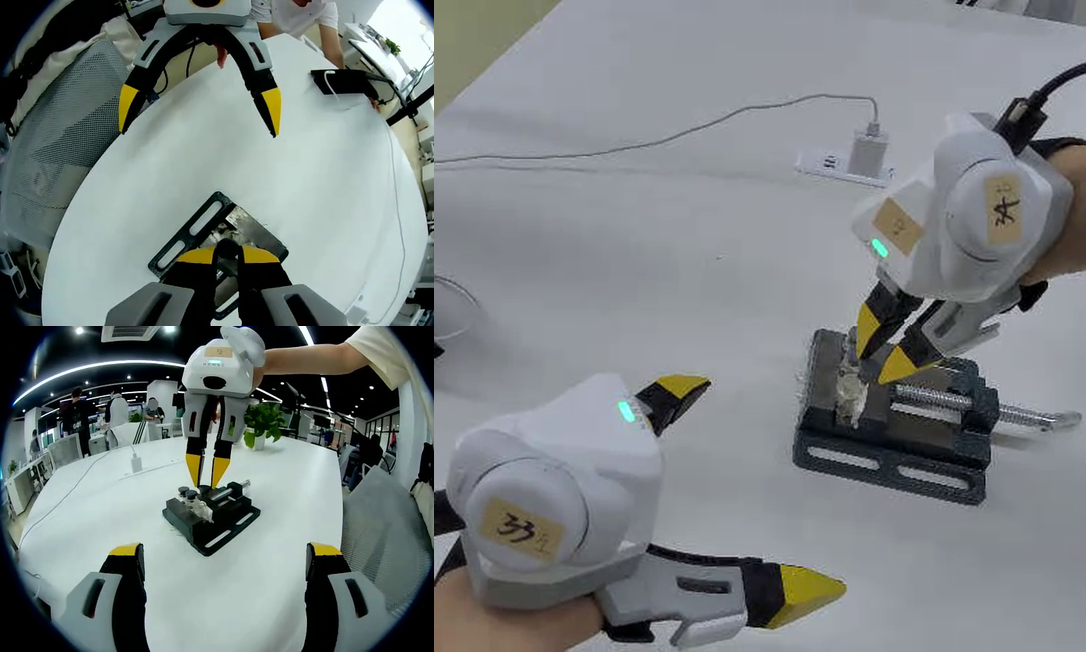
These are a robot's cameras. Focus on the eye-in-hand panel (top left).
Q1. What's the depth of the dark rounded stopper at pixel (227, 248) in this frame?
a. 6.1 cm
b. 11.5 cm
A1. b

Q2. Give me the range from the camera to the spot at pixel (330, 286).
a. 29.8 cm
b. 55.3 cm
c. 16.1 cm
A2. c

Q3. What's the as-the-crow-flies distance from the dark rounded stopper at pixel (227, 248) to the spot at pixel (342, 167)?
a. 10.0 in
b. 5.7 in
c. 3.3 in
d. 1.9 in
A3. a

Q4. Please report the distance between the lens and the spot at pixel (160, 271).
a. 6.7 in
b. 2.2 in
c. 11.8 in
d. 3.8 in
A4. a

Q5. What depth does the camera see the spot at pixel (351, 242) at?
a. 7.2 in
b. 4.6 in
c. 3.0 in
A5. a

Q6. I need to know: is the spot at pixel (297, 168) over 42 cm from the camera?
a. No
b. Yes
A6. a

